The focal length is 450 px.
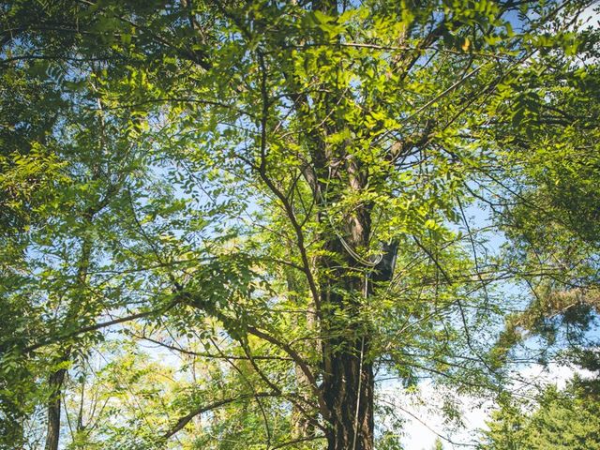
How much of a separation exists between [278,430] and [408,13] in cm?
422

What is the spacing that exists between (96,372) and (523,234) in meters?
5.19

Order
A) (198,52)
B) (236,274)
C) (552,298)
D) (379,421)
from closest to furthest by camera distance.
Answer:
(236,274)
(198,52)
(379,421)
(552,298)

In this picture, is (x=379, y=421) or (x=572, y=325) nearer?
(x=379, y=421)

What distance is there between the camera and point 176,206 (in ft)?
10.1

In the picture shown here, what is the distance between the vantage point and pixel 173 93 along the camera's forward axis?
2680 mm

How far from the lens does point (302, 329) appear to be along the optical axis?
4.40m

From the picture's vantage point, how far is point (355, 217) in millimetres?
4188

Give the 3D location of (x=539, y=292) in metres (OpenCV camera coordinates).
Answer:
(5.27, 1.50, 9.84)

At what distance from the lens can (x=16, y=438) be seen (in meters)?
3.59

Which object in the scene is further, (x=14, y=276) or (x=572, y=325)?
(x=572, y=325)

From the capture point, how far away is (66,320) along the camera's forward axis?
284cm

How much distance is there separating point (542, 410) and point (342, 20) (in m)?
5.71

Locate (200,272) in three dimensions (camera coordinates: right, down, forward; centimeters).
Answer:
(-56, 27, 252)

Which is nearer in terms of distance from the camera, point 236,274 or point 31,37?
point 236,274

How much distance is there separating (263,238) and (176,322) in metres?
3.00

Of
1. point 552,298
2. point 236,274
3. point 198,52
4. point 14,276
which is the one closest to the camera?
point 236,274

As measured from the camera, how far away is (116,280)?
3.54m

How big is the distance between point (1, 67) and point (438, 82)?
3.68 m

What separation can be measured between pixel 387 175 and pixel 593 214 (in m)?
2.22

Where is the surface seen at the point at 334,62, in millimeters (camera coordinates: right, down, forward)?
(175, -833, 2287)

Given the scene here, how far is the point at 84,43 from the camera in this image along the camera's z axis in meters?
1.88

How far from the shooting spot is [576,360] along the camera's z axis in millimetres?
5770
